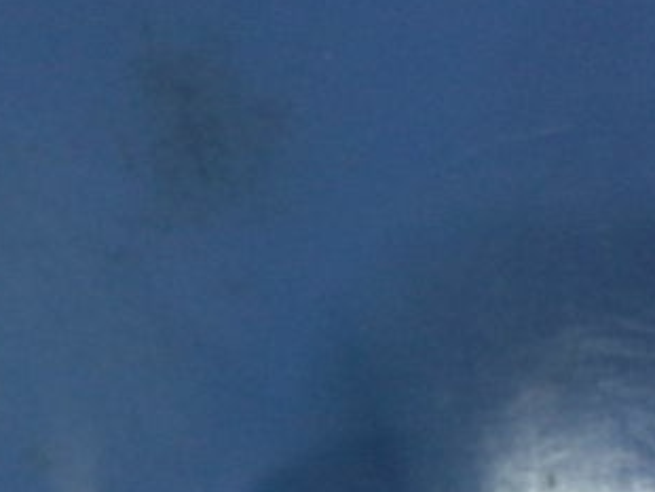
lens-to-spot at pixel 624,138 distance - 17.1 cm.
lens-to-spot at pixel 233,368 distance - 16.8 cm.
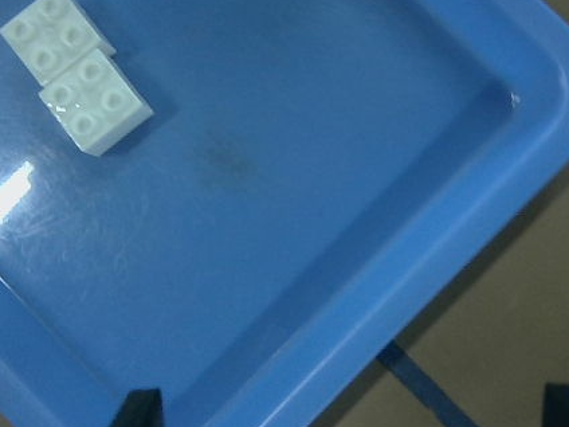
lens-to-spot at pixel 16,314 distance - 27.8 cm.
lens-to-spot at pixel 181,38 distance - 28.1 cm.
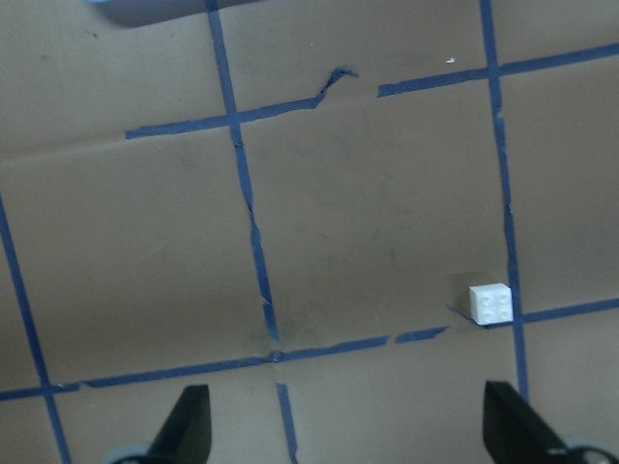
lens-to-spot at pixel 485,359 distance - 44.7 cm.
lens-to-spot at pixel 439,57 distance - 40.5 cm.
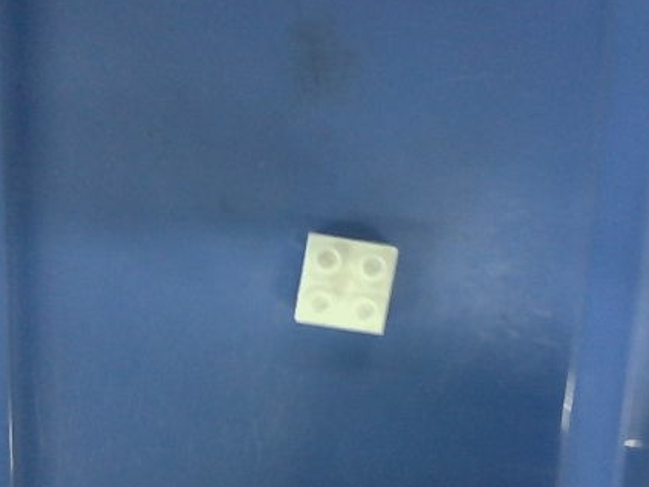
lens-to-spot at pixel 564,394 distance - 26.4 cm.
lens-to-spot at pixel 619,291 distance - 25.3 cm.
